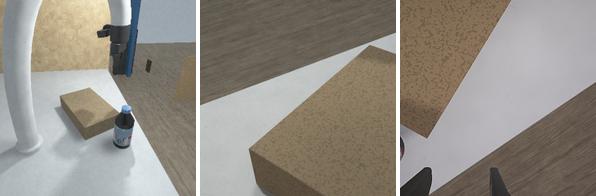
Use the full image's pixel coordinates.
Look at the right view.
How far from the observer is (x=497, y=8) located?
0.256m

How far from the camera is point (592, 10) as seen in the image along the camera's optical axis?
0.326m

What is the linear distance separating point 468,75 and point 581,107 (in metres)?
0.923

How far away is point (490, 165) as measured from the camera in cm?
117.8

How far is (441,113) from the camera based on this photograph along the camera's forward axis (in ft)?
0.906

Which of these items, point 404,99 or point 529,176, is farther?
point 529,176

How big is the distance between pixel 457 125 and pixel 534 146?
0.880 metres

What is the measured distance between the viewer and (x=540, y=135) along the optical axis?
1162 mm

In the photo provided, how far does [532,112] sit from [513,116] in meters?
0.028

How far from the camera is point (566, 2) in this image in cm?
32.2

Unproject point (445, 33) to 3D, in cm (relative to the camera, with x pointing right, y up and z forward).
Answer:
(-5.8, 6.9, 25.8)

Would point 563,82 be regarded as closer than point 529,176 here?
Yes

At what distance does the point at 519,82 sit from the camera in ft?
1.115

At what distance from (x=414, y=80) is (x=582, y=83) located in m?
0.229

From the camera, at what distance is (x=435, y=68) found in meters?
0.265

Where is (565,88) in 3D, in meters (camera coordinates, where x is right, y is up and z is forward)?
(0.097, 0.013, 0.347)
